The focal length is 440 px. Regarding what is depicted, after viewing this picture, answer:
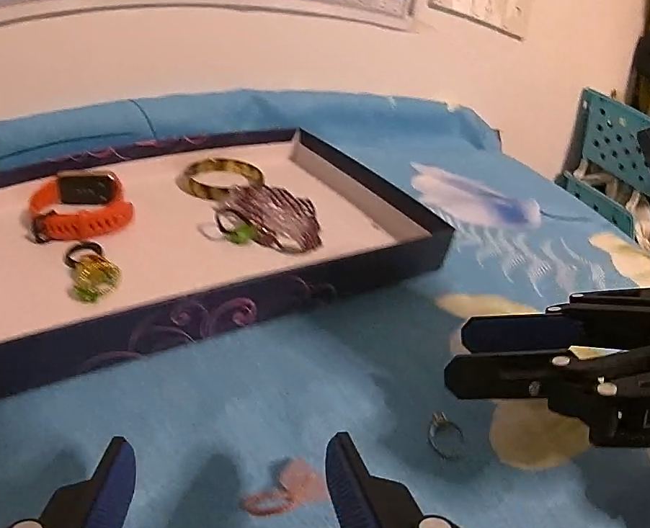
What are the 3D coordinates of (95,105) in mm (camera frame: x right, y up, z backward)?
(-198, 153, -347)

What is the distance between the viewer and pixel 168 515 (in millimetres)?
125

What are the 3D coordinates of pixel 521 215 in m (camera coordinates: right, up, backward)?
(0.199, 0.053, -0.415)

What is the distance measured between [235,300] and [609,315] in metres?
0.18

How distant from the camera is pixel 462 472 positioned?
0.17 m

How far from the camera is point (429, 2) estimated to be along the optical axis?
20.02 inches

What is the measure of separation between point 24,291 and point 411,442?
208 mm

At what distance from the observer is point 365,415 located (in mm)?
182

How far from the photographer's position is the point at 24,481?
0.385ft

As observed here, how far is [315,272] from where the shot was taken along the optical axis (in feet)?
0.71

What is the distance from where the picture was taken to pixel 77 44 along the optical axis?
31.3 centimetres

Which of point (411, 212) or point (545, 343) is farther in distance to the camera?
point (411, 212)

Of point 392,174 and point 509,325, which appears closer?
point 509,325

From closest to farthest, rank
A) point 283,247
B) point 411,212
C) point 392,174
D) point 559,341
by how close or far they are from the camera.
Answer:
point 559,341, point 283,247, point 411,212, point 392,174

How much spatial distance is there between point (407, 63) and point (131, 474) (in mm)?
576

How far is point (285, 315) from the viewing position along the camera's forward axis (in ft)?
0.73

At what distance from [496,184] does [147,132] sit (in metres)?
0.37

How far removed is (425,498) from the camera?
15.4cm

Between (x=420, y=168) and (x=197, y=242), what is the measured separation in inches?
10.80

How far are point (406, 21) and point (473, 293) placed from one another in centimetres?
40.0

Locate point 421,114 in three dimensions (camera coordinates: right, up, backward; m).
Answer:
(0.137, 0.204, -0.577)

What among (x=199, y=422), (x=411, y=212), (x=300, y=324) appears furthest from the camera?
(x=411, y=212)

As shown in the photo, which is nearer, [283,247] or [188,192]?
[283,247]
